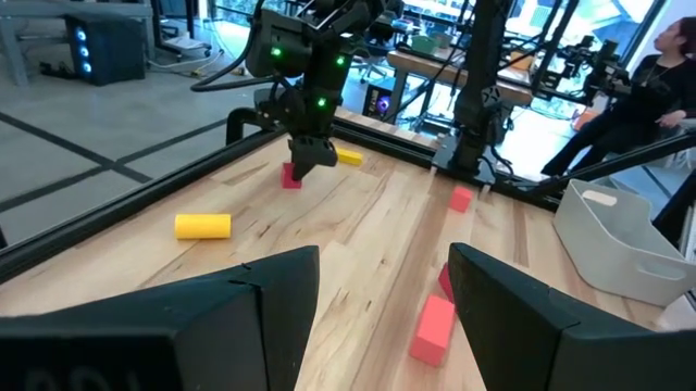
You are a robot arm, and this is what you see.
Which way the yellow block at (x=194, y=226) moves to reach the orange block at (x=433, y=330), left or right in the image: right.
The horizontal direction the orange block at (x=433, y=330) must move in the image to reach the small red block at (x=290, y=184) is left.
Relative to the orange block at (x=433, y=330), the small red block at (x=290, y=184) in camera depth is farther.
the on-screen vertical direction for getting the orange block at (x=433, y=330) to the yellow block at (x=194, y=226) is up
